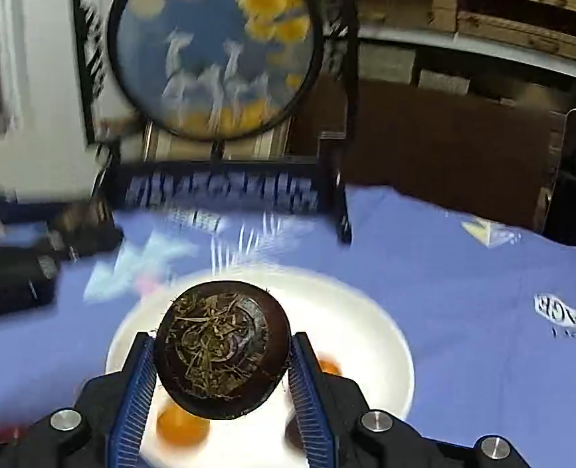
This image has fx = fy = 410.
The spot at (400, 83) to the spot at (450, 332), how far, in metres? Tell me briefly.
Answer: Taking depth into account, the spot at (400, 83) and the spot at (450, 332) are 0.953 m apart.
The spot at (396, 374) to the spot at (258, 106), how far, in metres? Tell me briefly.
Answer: Taking depth into account, the spot at (396, 374) and the spot at (258, 106) are 0.398 m apart.
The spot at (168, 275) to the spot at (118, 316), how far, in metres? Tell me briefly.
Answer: Taking depth into account, the spot at (168, 275) and the spot at (118, 316) are 0.090 m apart.
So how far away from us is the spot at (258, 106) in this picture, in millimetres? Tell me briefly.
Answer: The spot at (258, 106) lies at roughly 555 mm from the camera.
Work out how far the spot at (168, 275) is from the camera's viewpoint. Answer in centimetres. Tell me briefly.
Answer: The spot at (168, 275) lies at roughly 47.6 cm from the camera.
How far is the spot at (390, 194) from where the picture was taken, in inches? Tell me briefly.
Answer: The spot at (390, 194) has a depth from the camera of 28.3 in.
